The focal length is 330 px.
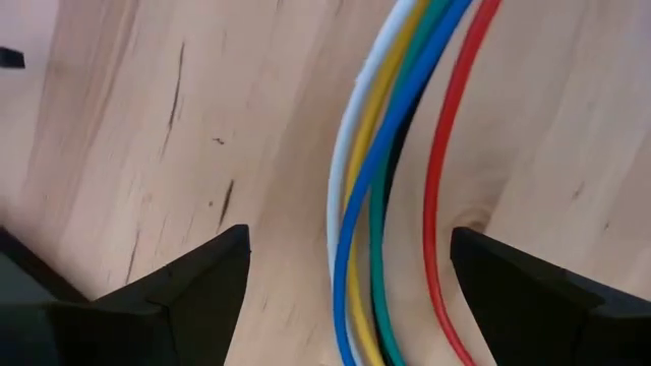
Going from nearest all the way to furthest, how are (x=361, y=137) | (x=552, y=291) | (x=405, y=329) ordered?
1. (x=552, y=291)
2. (x=361, y=137)
3. (x=405, y=329)

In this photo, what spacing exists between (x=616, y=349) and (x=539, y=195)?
0.281 feet

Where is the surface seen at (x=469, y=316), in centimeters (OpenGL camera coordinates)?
(6.0, -5.5, -13.8)

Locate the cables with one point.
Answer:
[377, 193]

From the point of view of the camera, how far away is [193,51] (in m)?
0.117

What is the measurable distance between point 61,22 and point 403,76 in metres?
0.122

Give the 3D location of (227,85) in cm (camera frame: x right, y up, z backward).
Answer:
(-3.7, 3.7, -12.0)

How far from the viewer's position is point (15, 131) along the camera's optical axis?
122 millimetres

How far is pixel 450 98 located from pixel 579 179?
0.206 ft

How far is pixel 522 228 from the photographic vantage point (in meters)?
0.131

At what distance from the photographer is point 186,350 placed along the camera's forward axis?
0.065 metres

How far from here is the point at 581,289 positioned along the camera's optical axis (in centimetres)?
6.5

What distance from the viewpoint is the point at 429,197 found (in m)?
0.123

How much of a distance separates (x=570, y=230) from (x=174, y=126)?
16.0 centimetres

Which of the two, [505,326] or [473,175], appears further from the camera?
[473,175]

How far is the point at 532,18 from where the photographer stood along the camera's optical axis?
117mm

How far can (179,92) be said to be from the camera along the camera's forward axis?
0.120 metres

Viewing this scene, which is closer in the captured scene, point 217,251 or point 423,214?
point 217,251
